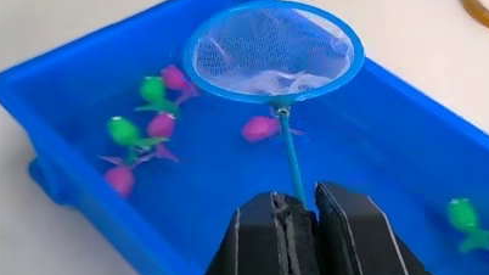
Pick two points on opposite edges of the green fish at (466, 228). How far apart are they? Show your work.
Actual size ≈ 3.5 cm
Edges: (447, 206), (486, 250)
Size in the image = √((486 − 447)² + (250 − 206)²) = 59 px
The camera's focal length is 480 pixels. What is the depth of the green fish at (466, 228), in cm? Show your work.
Distance = focal length × actual size / size in the image = 480 × 3.5 / 59 = 28.5 cm
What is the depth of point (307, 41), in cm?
20.3
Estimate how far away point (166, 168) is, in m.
0.316
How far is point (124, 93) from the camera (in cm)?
32.3
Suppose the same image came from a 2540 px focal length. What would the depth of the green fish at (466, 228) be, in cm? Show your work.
Distance = focal length × actual size / size in the image = 2540 × 3.5 / 59 = 150.7 cm
